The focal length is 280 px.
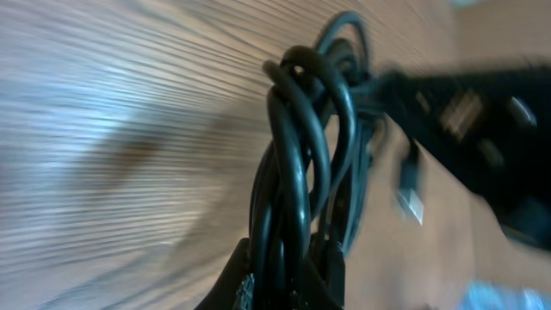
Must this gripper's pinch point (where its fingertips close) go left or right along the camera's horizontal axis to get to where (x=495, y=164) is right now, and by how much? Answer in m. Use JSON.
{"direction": "right", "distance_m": 0.106}

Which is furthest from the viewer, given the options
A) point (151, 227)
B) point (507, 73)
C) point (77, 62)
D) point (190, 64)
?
point (190, 64)

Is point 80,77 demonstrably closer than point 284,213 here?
No

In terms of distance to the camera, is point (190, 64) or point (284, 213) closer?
point (284, 213)

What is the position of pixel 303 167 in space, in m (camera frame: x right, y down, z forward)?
(0.008, 0.003, 0.078)

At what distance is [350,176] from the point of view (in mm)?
142

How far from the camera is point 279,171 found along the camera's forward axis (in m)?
0.077

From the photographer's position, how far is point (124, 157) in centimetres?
16.5

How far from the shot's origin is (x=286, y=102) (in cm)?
8.1

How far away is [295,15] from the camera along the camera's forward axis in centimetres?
28.9

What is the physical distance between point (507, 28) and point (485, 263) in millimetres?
659

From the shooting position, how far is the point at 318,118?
0.081 metres

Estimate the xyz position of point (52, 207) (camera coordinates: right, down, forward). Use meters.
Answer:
(-0.112, 0.026, 0.139)

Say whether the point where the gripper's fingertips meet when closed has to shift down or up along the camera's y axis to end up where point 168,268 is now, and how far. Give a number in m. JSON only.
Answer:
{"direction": "down", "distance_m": 0.038}

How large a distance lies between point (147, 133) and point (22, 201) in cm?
6.9

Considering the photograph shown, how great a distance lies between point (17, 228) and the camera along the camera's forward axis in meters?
0.130

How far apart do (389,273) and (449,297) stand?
12.82 inches

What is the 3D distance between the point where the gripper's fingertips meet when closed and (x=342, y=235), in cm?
6.7

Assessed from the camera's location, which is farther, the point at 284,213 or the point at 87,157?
the point at 87,157

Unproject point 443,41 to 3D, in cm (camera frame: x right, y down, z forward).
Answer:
(43.6, -29.6, 72.1)

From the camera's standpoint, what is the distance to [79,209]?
147 mm

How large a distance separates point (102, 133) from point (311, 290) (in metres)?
0.149

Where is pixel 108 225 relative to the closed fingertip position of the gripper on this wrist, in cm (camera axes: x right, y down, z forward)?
(-9.4, 0.5, 6.1)

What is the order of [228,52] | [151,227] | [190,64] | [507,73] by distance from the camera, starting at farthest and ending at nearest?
[228,52], [190,64], [151,227], [507,73]

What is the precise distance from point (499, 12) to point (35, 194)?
3.486 feet

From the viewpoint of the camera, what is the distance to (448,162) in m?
0.146

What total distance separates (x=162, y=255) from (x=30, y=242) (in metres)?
0.067
